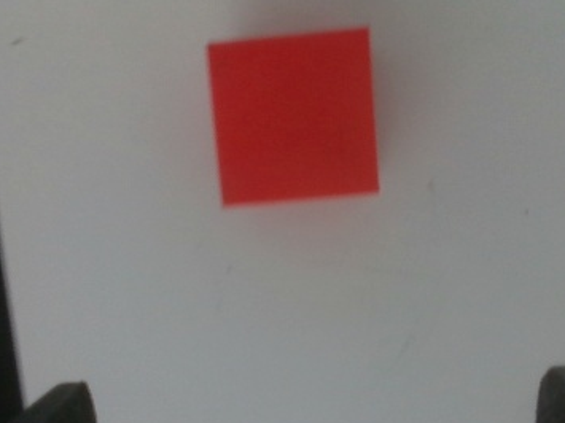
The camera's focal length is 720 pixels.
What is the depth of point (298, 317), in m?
0.281
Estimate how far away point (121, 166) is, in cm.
27.9
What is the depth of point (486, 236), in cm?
27.2
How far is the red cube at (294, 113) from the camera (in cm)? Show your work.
True size: about 4.8 cm
Edges: (287, 37), (302, 198)
Size in the image = sqrt((302 - 287)^2 + (198 - 37)^2) = 162 px
Distance = focal length * true size / size in the image = 720 * 4.8 / 162 = 21.3 cm
